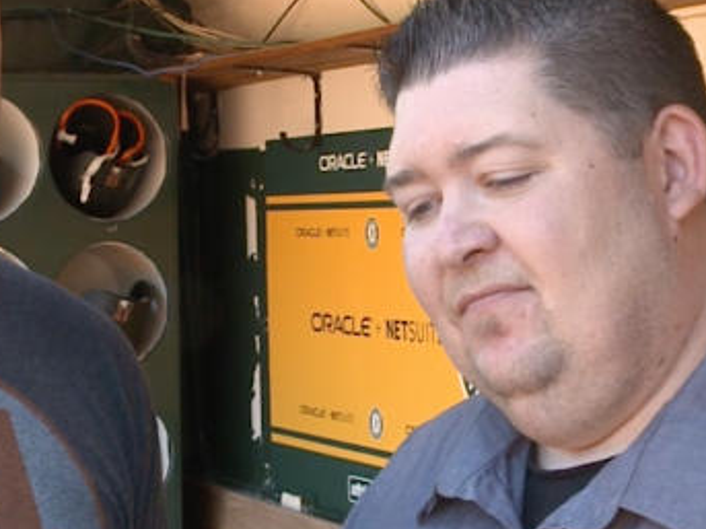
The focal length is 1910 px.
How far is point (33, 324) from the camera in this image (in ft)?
6.66

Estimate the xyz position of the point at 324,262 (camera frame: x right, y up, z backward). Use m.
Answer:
(-0.08, 0.01, -5.21)

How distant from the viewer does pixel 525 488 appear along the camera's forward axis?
5.92 feet

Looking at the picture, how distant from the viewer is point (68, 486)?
6.35ft

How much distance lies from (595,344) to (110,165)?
146 inches

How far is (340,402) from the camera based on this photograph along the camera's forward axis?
5138 millimetres

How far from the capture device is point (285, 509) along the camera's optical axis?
527 centimetres

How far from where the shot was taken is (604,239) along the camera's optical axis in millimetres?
1661

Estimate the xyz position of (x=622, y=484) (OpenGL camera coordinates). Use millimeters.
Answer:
(226, -185, -1609)

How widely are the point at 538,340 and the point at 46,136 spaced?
3.66 meters

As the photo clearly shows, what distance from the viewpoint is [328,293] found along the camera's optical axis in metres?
5.20

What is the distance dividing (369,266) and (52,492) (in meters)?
3.10

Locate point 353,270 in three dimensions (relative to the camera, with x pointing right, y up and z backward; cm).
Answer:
(0, -2, -508)

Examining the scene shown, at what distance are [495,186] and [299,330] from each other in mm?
3686

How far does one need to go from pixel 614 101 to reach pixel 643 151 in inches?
2.0

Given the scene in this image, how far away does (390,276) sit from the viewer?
16.1 feet

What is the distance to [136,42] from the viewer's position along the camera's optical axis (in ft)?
18.2

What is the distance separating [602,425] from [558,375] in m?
0.08
